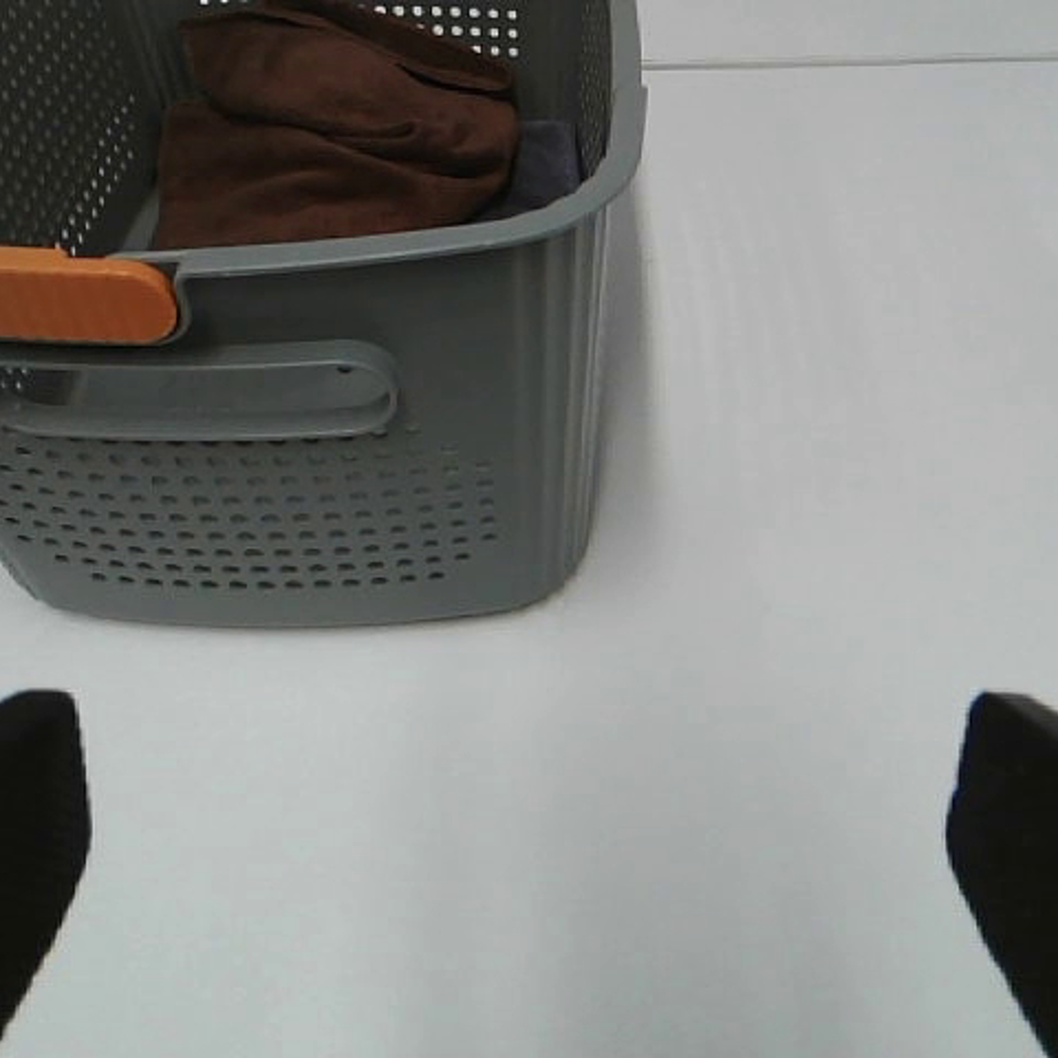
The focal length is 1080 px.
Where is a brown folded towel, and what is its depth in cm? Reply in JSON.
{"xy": [329, 133], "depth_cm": 48.8}
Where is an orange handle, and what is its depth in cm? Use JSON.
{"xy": [3, 287], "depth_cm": 25.1}
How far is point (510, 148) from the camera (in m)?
0.50
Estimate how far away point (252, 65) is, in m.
0.50
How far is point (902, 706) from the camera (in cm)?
36.7
